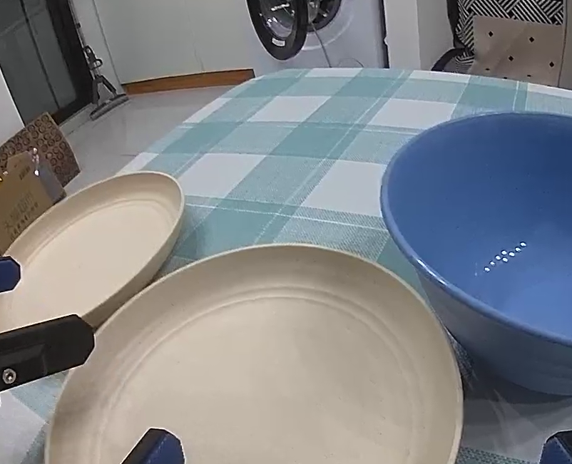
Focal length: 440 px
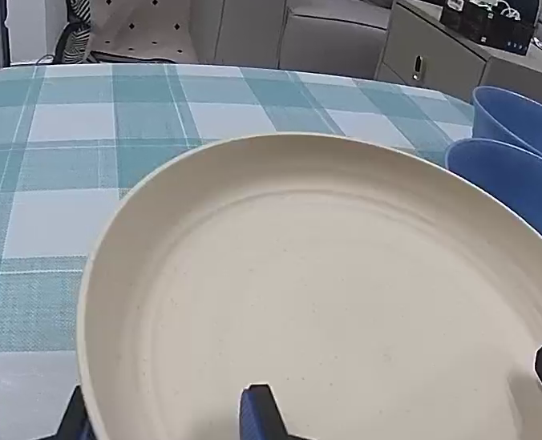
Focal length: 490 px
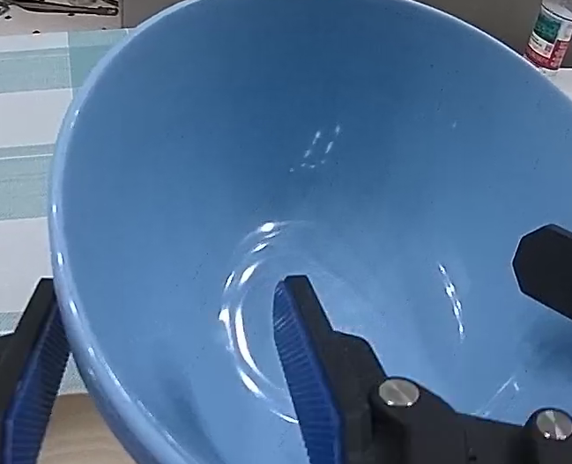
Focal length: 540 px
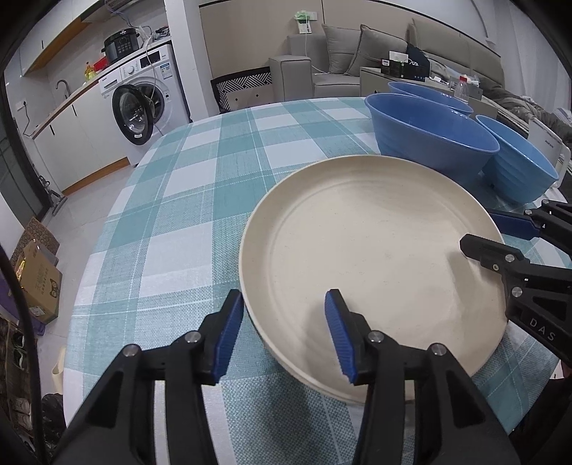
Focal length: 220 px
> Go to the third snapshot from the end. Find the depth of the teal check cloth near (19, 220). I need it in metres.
0.300 metres.
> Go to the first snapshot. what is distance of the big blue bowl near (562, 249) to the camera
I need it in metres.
0.209 metres.
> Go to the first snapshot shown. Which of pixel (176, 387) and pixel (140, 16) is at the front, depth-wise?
Pixel (176, 387).
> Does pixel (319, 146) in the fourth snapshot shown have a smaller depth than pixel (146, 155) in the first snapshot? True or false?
True.
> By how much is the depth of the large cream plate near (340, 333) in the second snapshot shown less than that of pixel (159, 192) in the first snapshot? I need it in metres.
0.217 metres.
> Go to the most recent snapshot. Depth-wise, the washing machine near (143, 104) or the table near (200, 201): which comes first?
The table.
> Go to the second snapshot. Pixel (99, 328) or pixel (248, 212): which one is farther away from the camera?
Pixel (248, 212).
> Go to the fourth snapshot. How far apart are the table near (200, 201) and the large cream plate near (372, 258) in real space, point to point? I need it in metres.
0.195 metres.
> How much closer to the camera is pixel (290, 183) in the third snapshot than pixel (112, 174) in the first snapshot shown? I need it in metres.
1.496 metres.
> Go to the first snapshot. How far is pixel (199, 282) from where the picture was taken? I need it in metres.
0.256 metres.
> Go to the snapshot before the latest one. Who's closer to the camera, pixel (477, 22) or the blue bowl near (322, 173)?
The blue bowl near (322, 173).
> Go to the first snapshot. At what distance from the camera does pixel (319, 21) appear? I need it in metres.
1.590 metres.
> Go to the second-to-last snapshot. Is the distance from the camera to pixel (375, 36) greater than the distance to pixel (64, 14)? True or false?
False.
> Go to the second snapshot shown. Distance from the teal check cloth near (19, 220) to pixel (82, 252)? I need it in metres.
0.057 metres.
